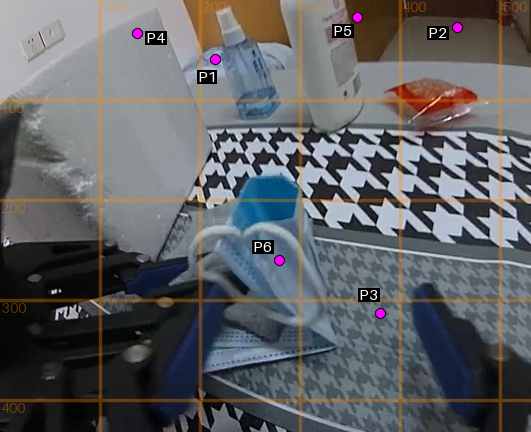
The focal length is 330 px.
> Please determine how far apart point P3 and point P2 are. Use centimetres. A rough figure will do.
339 centimetres
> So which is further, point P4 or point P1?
Point P1
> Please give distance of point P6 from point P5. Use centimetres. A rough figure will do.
212 centimetres
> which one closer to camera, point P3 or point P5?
Point P3
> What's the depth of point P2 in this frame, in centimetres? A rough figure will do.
237 centimetres
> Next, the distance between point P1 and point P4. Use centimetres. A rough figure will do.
136 centimetres
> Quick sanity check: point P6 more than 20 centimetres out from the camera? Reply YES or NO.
NO
